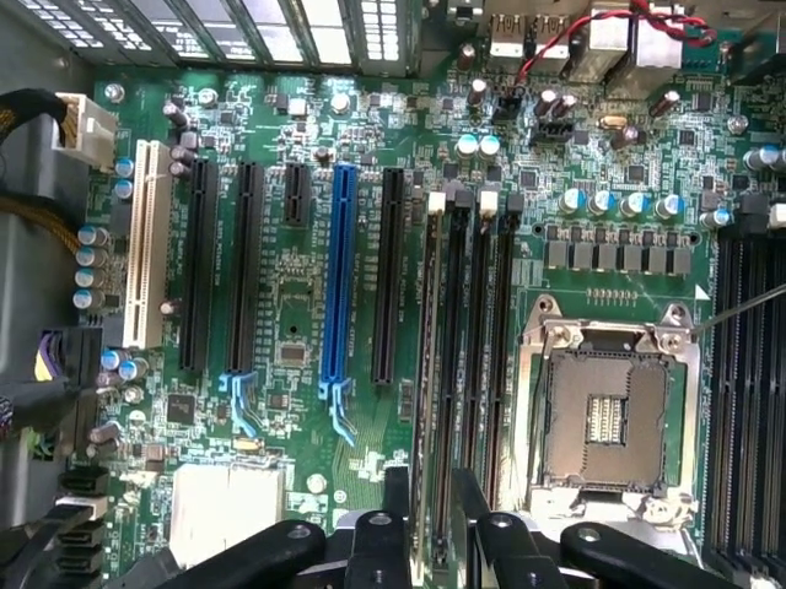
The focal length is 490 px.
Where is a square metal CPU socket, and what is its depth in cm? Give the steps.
Location: (607, 398)
Edge pixels: (602, 487), (609, 353)
Size in pixels = √((609 − 602)² + (487 − 353)²) = 134 px
Physical size ≈ 5.7 cm
Distance = focal length × physical size ÷ size in pixels = 490 × 5.7 ÷ 134 = 20.8 cm
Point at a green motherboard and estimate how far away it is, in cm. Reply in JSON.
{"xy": [609, 266], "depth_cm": 20.2}
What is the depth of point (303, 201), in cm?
20.5
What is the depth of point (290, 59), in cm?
20.4
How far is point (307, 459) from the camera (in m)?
0.21
